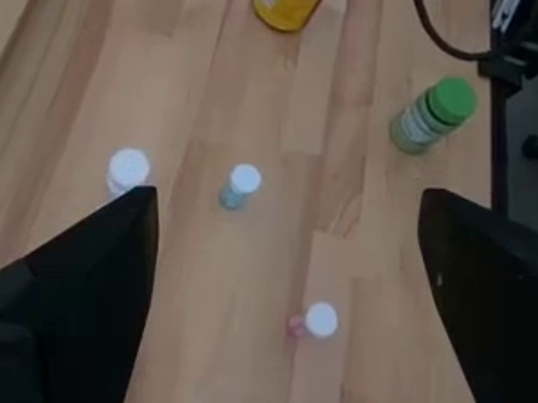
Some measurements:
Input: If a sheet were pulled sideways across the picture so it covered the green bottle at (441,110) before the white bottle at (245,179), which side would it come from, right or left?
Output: Right
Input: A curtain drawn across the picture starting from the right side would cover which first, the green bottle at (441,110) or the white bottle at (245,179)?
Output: The green bottle
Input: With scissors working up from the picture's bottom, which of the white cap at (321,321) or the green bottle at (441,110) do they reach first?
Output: The white cap
